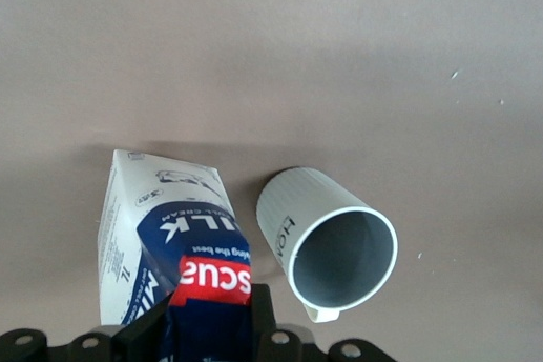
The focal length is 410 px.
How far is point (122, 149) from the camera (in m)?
0.319
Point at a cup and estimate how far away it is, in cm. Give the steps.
Position in the image: (346, 237)
Edge pixels: (288, 170), (367, 298)
Size in the image = √((367 - 288)² + (298 - 170)²) = 150 px
Real size ≈ 11.9 cm
Depth = focal length × real size / size in the image = 410 × 11.9 / 150 = 32.5 cm
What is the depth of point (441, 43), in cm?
35.4
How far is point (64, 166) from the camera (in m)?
0.315
